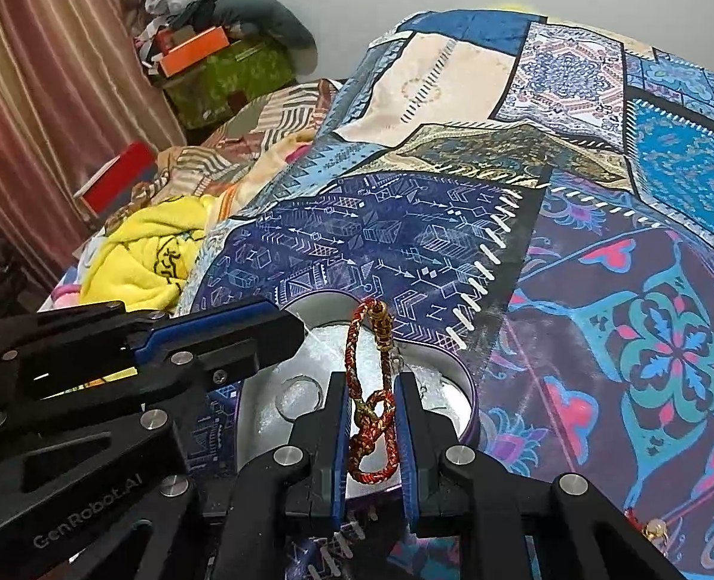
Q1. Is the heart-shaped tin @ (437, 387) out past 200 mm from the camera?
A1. No

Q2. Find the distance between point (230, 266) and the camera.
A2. 254 mm

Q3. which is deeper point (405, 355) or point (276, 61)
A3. Point (276, 61)

